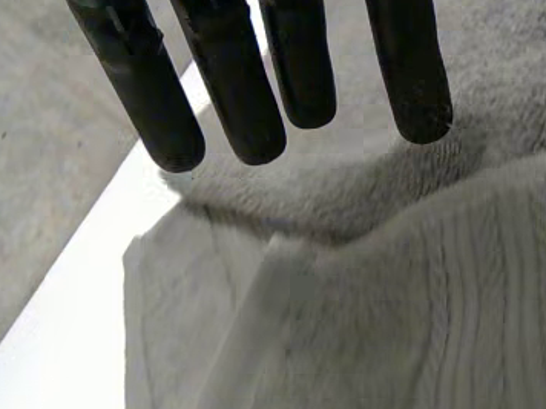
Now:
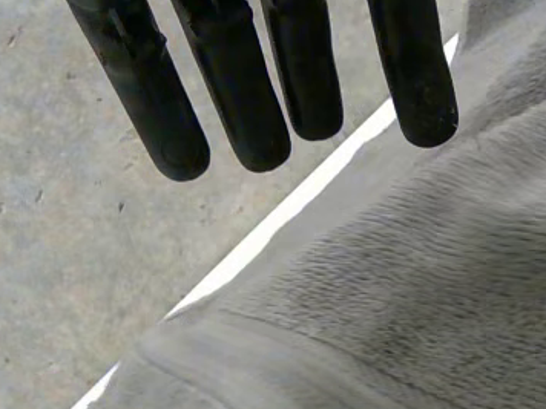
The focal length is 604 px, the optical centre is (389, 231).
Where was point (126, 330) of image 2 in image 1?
out of view
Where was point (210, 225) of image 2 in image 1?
[6, 259]
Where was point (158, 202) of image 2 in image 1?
out of view
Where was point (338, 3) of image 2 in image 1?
out of view
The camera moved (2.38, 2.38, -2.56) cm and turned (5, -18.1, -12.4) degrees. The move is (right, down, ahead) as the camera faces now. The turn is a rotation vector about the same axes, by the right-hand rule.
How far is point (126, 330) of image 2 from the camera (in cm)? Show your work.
In image 1: out of view, so can't triangulate
Depth ~ 54.7 cm
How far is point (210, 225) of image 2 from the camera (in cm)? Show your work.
In image 1: (6, 259)
Lens distortion: small
Corrected for the turn = (6, 259) rotated by (-5, 18.1, 12.4) degrees = (231, 251)
Parallax in y = 251 - 225 = 26 px
Pixels from centre = 251 - 231 = 20 px
Depth = (focal length * move down - pixels from centre * move ahead) / parallax = (604 * 2.38 - 20 * (-2.56)) / 26 = (1437.52 - (-51.2)) / 26 = 1488.72 / 26 = 57.3 cm
